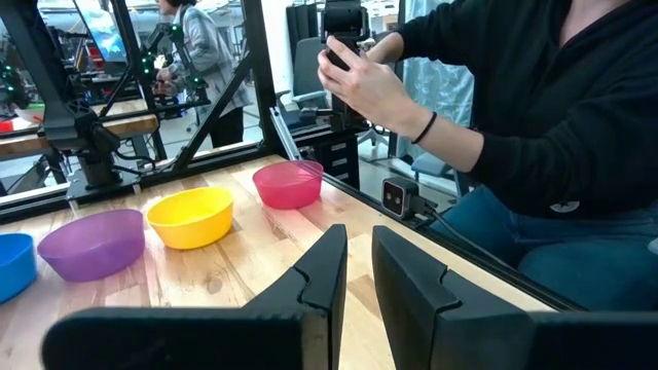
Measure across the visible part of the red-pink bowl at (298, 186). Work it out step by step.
Actual size ≈ 10.3 cm
Opposite edges: (257, 188), (320, 182)
Size in pixels = √((320 − 257)² + (188 − 182)²) = 63 px
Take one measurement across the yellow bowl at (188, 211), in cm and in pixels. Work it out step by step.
Actual size ≈ 9.8 cm
Opposite edges: (155, 228), (231, 209)
Size in pixels = √((231 − 155)² + (228 − 209)²) = 78 px
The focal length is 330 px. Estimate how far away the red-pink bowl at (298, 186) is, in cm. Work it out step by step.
Depth = focal length × actual size / size in pixels = 330 × 10.3 / 63 = 54.0 cm
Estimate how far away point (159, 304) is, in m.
0.35
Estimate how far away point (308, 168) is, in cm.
61.4
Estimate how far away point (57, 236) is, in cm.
43.2
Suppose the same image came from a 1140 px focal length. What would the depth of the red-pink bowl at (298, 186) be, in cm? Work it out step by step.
Depth = focal length × actual size / size in pixels = 1140 × 10.3 / 63 = 186.4 cm
